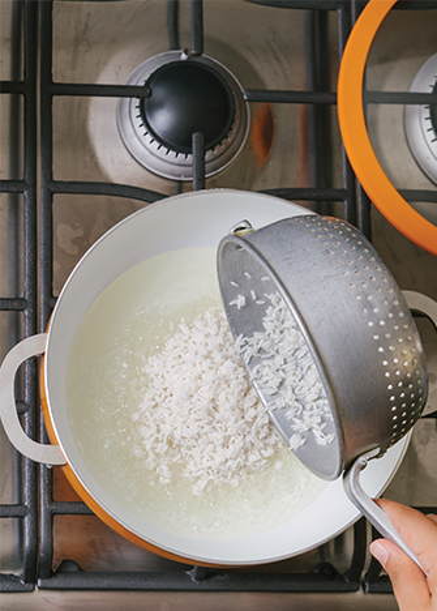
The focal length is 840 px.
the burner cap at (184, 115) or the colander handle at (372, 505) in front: colander handle
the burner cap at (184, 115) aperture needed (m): 0.10
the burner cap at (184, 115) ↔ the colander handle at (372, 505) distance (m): 0.31
